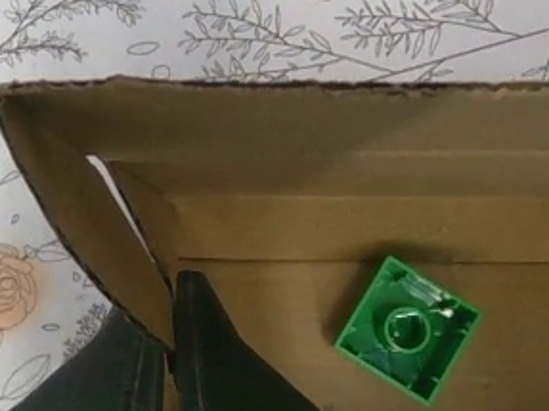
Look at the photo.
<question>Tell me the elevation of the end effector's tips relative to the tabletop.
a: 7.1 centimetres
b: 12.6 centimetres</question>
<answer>b: 12.6 centimetres</answer>
